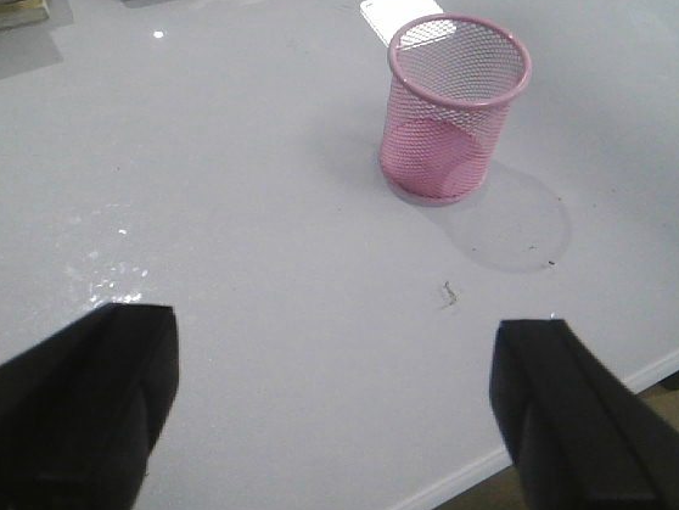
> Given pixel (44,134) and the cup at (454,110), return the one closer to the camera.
The cup at (454,110).
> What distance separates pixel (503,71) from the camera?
0.387 meters.
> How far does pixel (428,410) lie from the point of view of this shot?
0.350 meters.
